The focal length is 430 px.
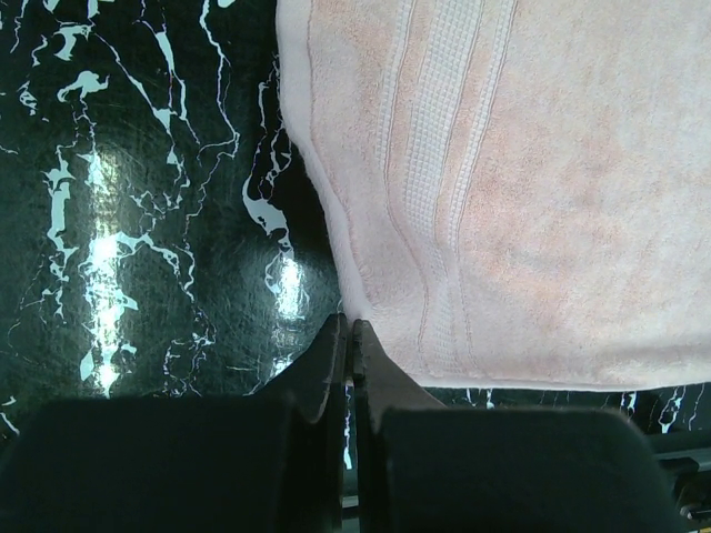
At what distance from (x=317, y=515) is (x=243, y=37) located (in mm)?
222

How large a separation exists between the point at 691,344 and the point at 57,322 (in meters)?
0.484

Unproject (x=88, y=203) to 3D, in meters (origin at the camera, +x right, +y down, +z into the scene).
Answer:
(-0.133, -0.033, 0.213)

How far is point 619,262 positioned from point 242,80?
30.0 centimetres

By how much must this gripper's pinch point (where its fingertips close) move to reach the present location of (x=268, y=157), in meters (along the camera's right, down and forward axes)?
(-0.046, -0.081, 0.086)

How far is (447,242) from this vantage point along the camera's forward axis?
0.274 meters

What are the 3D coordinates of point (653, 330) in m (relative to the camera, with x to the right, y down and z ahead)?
(0.253, 0.051, 0.365)

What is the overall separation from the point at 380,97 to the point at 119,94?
0.131 meters

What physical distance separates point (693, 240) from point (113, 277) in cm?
42.5

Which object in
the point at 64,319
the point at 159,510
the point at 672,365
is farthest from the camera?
the point at 672,365

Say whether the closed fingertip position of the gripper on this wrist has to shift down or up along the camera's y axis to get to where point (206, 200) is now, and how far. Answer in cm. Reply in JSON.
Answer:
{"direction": "up", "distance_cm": 5.7}

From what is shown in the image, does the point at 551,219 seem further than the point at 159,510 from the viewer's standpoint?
Yes

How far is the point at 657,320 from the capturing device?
364mm

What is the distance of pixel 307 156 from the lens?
0.238 meters

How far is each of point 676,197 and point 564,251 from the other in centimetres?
11.2

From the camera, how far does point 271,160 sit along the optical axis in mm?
236

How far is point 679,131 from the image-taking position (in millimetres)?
317

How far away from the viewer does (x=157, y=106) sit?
0.212m

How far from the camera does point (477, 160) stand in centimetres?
26.7

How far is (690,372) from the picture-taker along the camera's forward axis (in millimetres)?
384

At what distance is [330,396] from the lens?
0.081 m

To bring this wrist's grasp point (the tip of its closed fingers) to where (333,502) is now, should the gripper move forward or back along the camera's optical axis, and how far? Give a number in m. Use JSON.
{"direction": "back", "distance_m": 0.082}

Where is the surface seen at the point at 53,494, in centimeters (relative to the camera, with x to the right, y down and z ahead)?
(-2.1, 1.6, 3.0)

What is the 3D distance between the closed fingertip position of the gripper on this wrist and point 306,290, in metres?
0.117

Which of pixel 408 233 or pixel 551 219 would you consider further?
pixel 551 219

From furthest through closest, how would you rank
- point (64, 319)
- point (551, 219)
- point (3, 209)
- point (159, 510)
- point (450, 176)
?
point (551, 219), point (450, 176), point (64, 319), point (3, 209), point (159, 510)

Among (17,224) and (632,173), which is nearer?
(17,224)
